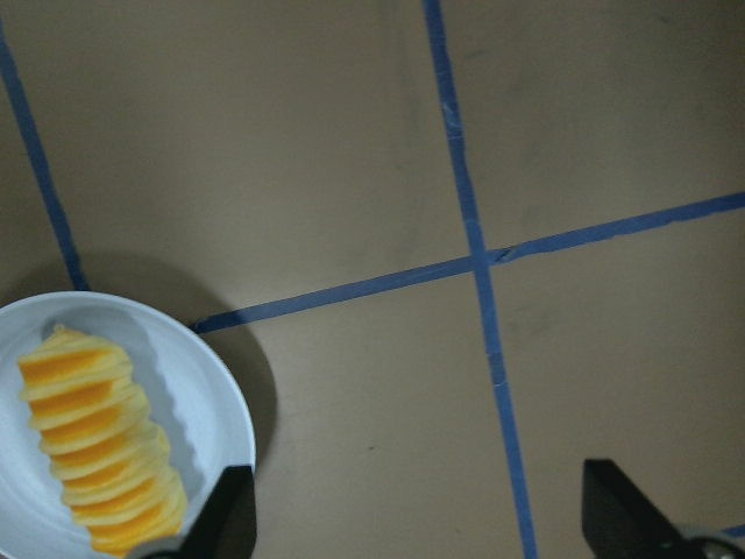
[request] Q: how far are the fingertips from the bread?
1. 23.2 cm 2. 41.1 cm
[reply] 1
